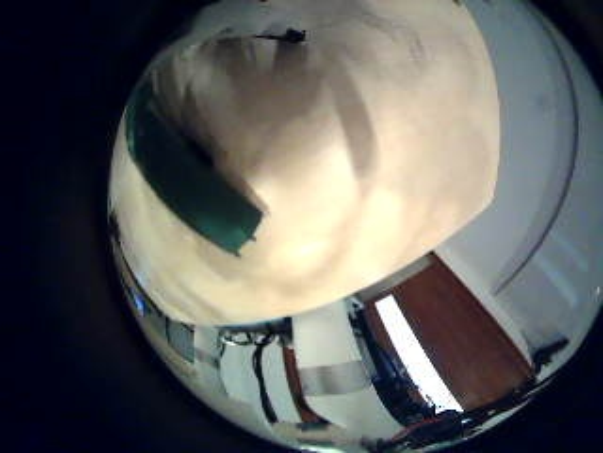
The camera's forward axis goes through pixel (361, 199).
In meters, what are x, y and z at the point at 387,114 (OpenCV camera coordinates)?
(0.017, -0.055, 0.082)

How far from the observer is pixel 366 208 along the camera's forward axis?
11.0 centimetres

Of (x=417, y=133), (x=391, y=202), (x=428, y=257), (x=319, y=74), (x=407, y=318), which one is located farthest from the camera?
(x=428, y=257)

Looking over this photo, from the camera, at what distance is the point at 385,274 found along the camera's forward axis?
0.163 meters

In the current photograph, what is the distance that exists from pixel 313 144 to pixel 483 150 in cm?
18.1

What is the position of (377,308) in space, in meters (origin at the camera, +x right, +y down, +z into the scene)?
(0.176, 1.141, 1.244)

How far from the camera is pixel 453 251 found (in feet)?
3.753

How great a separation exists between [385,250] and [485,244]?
1.051 m

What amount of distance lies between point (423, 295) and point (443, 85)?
5.182ft

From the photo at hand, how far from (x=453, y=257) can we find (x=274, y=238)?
1.529 meters

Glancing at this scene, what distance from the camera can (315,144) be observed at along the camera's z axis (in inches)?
3.06

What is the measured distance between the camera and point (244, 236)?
65 millimetres

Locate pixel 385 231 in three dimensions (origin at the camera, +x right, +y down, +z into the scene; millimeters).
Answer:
(22, 29, 127)

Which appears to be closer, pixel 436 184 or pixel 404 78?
pixel 404 78

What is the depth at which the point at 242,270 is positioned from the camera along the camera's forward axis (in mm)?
95

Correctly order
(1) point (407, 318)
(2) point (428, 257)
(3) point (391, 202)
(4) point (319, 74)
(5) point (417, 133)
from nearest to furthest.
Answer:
(4) point (319, 74) → (5) point (417, 133) → (3) point (391, 202) → (1) point (407, 318) → (2) point (428, 257)

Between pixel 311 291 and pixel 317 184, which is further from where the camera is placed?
pixel 311 291

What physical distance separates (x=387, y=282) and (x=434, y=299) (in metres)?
0.544

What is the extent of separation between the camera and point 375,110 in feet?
0.259

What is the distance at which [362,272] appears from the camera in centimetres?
14.6

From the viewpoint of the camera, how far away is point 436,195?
5.10 inches

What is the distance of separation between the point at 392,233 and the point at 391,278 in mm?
1601
